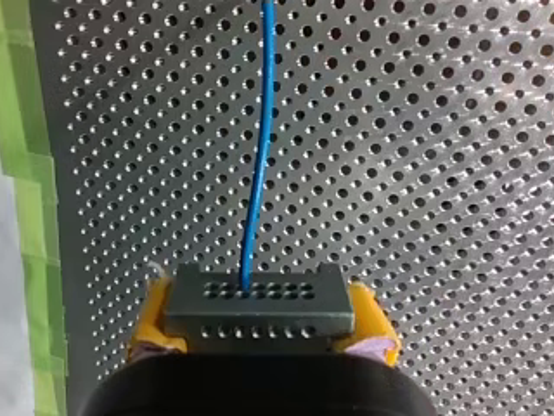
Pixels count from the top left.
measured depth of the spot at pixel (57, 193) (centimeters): 46.4
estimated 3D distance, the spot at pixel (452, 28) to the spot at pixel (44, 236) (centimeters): 39.1
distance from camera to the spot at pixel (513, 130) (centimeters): 38.4
